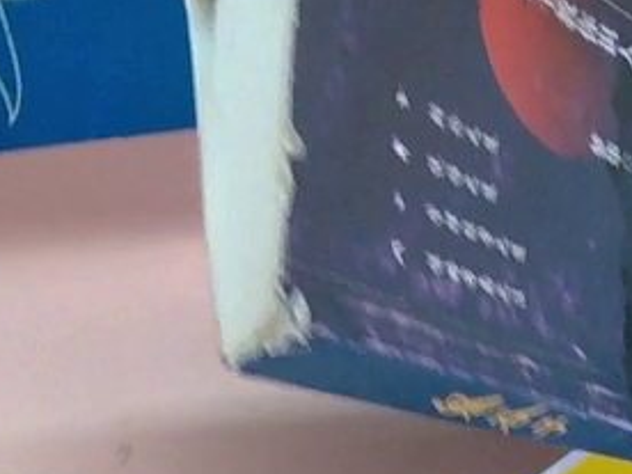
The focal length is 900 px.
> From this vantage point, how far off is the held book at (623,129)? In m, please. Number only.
0.157
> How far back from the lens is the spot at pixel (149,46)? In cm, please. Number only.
58.4
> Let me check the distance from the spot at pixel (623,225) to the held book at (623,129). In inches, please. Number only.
0.7
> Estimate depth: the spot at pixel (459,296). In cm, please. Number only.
13.1
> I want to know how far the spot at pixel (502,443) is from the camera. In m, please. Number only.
0.245
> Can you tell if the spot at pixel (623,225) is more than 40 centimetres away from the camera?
no
